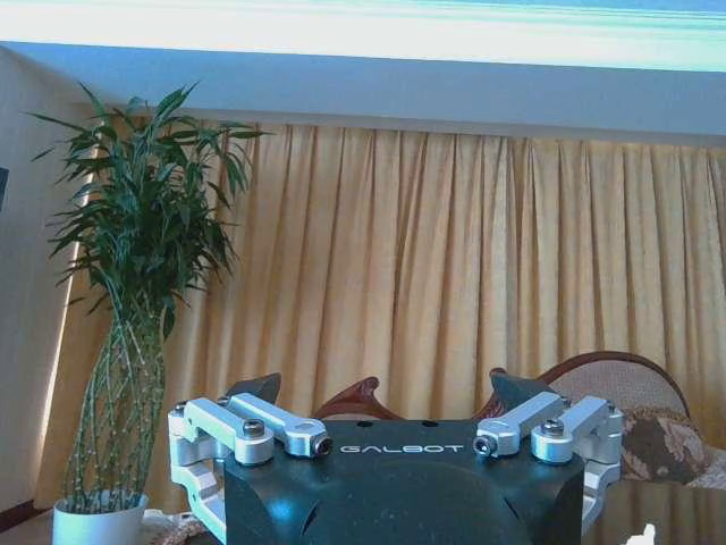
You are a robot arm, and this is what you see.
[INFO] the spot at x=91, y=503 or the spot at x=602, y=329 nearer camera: the spot at x=91, y=503
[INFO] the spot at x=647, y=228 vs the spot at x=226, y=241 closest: the spot at x=226, y=241
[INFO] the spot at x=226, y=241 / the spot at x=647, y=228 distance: 2.37 metres
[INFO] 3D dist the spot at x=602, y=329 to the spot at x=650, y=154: 1.12 metres
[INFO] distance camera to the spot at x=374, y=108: 2.38 metres
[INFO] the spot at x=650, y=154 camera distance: 2.69 metres
